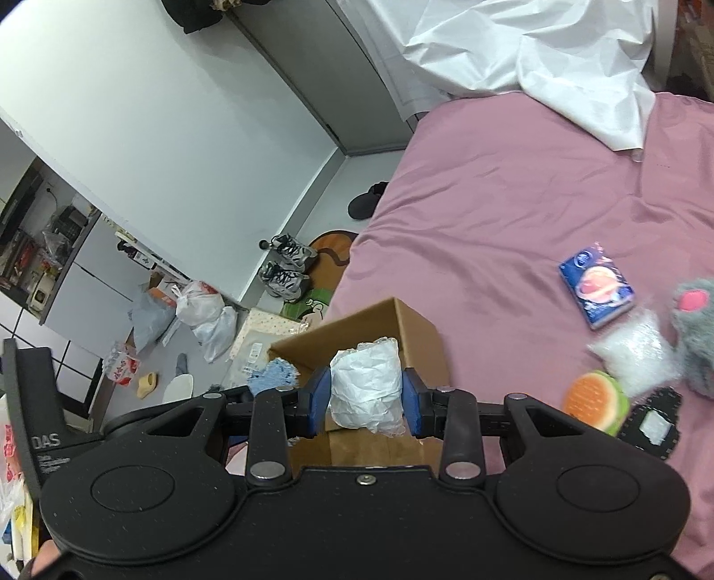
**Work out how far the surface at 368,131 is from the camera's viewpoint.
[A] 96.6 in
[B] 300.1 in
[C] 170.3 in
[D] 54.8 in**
[D] 54.8 in

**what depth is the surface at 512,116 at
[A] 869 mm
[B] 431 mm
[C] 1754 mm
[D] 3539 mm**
[B] 431 mm

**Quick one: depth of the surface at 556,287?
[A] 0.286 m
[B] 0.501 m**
[A] 0.286 m

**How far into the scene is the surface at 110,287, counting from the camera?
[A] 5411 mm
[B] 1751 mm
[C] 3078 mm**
[B] 1751 mm

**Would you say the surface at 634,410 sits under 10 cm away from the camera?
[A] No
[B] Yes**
[A] No

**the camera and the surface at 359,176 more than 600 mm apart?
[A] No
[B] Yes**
[B] Yes

